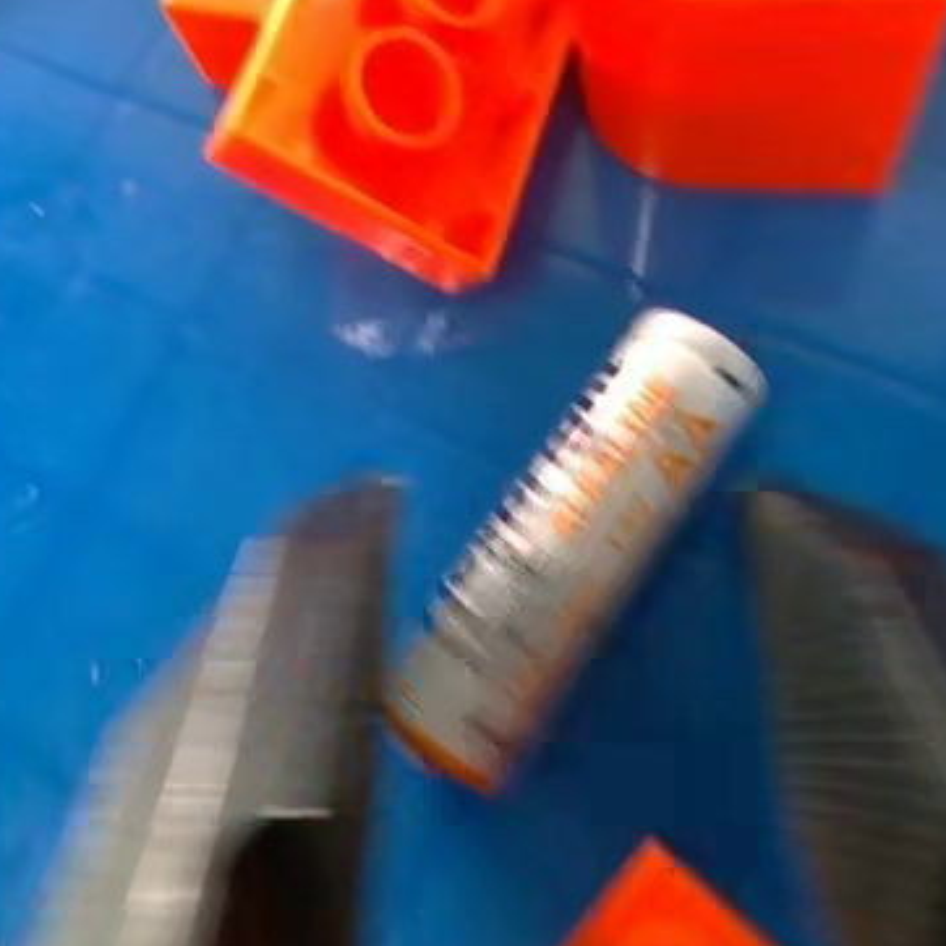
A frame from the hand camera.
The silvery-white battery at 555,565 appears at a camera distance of 0.102 metres.
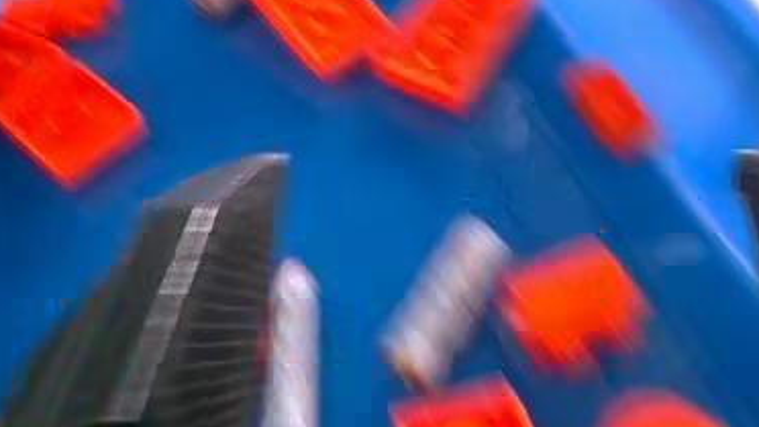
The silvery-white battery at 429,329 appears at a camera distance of 0.193 metres.
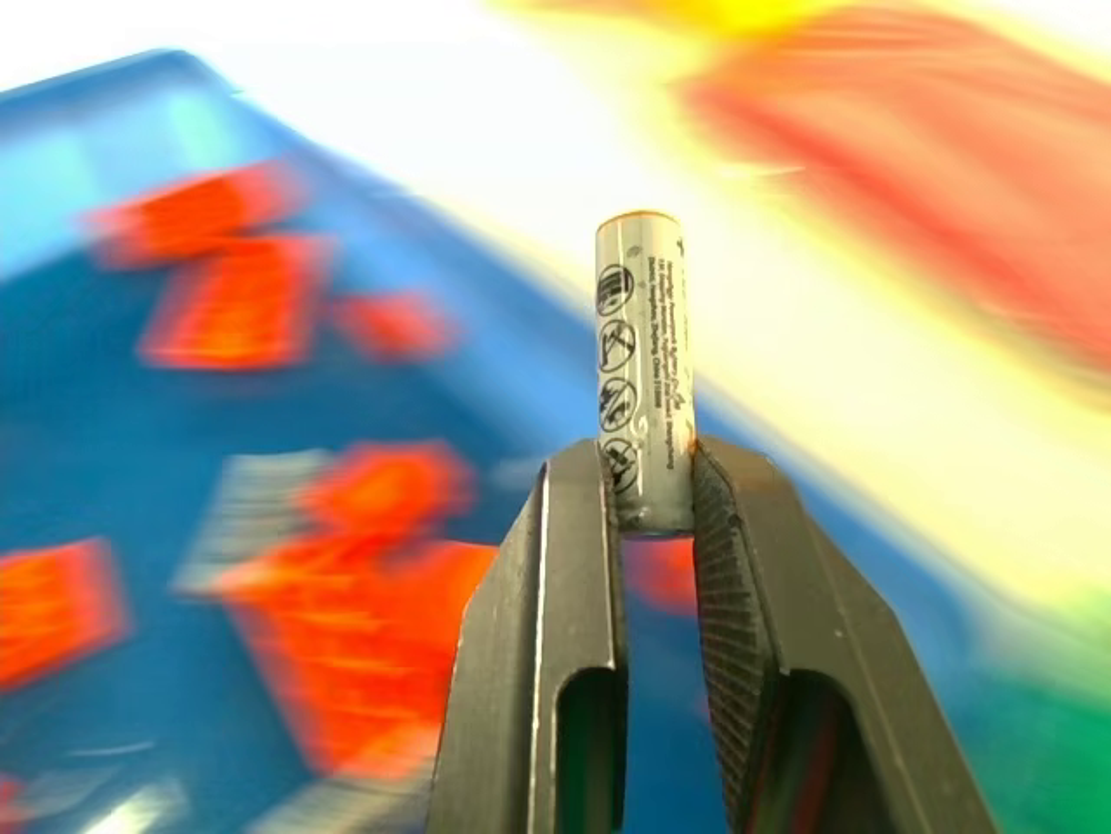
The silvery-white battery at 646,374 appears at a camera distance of 0.099 metres.
